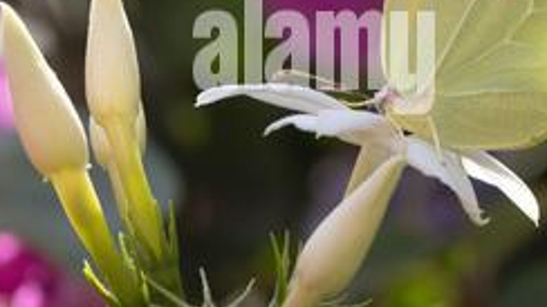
Q: Which is nearer to us in this shot, the white flower at pixel [386, 142] or point [171, 142]?
A: the white flower at pixel [386, 142]
Q: Which is nearer to us in this shot, point [5, 205] or point [162, 238]?
A: point [162, 238]
Q: Quick one: depth of point [480, 122]? [cm]
A: roughly 29.6 centimetres
Q: Distance from point [162, 238] to the white flower at pixel [386, 142]? [cm]
A: roughly 2.2 centimetres
Q: distance from point [5, 205] to point [480, 122]? [cm]
A: roughly 8.5 centimetres
